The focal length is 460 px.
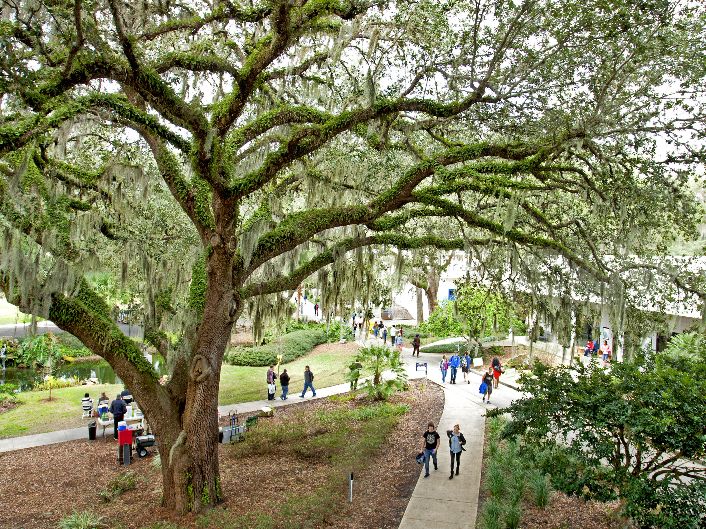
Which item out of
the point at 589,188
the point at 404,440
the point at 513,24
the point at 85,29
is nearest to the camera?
the point at 85,29

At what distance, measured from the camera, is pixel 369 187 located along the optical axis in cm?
1008

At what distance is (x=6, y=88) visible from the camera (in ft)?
14.9

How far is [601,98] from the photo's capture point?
677 cm

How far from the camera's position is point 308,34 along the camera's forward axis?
311 inches

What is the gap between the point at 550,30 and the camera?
298 inches

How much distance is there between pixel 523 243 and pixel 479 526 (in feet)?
15.3

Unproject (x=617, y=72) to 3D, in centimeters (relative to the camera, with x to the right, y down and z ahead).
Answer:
(434, -315, 761)

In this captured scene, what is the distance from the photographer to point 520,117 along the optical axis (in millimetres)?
8516

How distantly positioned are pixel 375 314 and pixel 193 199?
28.7 m

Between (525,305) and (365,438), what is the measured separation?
462 centimetres

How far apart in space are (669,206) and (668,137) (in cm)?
113

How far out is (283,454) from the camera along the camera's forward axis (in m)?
9.88

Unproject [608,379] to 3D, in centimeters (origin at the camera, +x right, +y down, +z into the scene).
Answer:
(340, 153, 617)

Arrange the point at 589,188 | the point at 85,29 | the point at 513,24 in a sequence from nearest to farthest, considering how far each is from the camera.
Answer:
the point at 85,29 → the point at 513,24 → the point at 589,188

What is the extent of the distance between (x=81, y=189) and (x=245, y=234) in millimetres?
4259

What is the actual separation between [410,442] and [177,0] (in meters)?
11.2

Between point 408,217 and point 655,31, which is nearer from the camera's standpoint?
point 655,31

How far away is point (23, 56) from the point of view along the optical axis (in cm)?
586

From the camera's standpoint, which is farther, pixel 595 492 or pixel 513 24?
pixel 513 24

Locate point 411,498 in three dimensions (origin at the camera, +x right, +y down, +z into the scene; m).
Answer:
(0.99, 3.98, 7.81)

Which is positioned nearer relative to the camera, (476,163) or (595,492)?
(595,492)

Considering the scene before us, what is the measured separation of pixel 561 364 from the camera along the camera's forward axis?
6.64 meters
